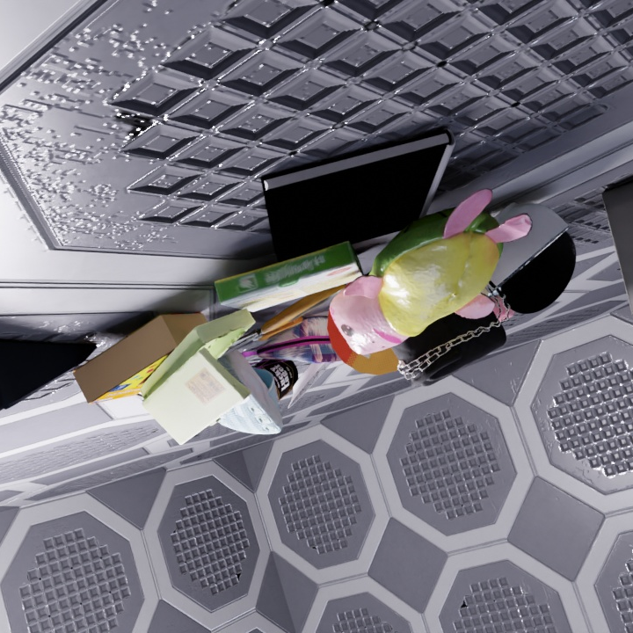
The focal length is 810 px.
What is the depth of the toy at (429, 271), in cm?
77.9
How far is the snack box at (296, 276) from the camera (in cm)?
82.1
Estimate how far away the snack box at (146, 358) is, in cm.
89.3
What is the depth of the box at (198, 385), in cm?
86.2
